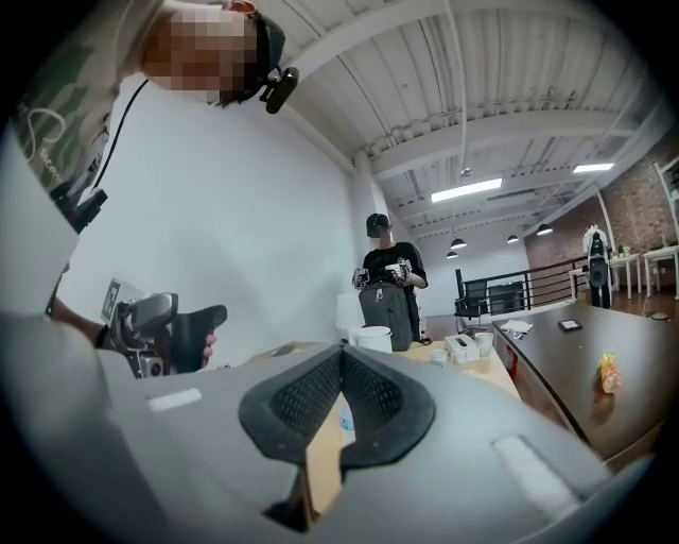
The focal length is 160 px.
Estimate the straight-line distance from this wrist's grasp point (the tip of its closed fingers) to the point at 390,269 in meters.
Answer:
0.794

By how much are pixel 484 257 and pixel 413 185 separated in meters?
3.581

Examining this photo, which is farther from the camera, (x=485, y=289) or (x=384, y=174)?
(x=485, y=289)

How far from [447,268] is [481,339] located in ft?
16.368

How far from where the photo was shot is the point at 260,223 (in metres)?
0.786

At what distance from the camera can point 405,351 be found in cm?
81.0

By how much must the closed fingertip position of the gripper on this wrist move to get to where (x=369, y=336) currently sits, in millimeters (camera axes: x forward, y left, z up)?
(463, -111, -198)

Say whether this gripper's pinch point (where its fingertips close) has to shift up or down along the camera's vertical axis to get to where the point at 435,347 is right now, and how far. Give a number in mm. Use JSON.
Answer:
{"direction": "down", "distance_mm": 387}

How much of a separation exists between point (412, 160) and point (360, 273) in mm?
1757

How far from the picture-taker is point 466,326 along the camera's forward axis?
9.231 ft

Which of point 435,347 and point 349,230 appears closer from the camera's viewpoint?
point 435,347

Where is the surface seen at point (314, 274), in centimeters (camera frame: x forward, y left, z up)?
(107.8, 18.6, -3.7)

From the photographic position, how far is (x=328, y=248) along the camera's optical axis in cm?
126.1

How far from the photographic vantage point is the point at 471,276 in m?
4.277

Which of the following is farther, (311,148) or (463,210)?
(463,210)

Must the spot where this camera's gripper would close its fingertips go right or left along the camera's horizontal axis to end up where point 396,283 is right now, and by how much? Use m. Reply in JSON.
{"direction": "right", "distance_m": 0.329}

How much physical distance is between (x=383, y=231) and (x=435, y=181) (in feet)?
8.489

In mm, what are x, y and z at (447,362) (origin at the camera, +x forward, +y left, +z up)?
(550, -444, -396)

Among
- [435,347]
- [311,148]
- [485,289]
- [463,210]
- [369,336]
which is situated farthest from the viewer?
[463,210]

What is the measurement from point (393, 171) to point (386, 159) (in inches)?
7.64

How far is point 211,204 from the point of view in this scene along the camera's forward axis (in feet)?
1.877

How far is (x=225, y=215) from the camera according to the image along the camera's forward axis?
62.7cm

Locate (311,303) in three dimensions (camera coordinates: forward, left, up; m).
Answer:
(1.007, 0.196, -0.220)

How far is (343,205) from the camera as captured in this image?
1602 millimetres

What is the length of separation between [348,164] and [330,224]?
3.040 feet

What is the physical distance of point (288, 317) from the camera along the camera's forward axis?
83.6 cm

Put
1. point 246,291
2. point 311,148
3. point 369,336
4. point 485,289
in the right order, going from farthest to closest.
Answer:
point 485,289, point 311,148, point 246,291, point 369,336
